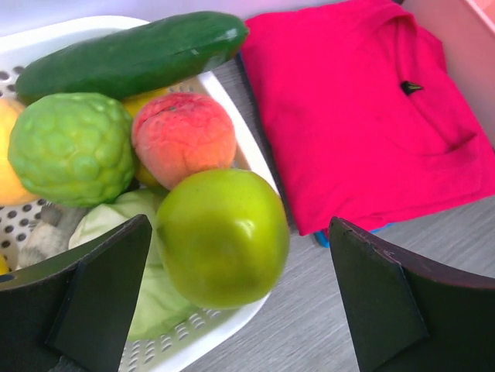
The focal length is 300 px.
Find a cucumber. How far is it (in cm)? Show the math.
Location: (132, 56)
Endpoints: (123, 31), (141, 93)
Size in pixels = √((141 − 123)² + (93 − 31)²) = 65 px
Physical size ≈ 4.0 cm
Depth = focal length × physical size / size in pixels = 300 × 4.0 / 65 = 18.5 cm
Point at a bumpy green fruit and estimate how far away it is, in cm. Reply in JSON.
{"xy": [72, 148], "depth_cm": 15.9}
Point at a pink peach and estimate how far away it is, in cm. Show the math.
Location: (183, 136)
Endpoints: (137, 153), (230, 119)
Size in pixels = √((230 − 137)² + (153 − 119)²) = 99 px
Physical size ≈ 5.8 cm
Depth = focal length × physical size / size in pixels = 300 × 5.8 / 99 = 17.6 cm
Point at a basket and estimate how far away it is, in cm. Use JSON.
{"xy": [247, 141], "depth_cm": 20.3}
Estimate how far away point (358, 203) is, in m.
0.267
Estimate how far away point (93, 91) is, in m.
0.193
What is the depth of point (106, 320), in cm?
10.2
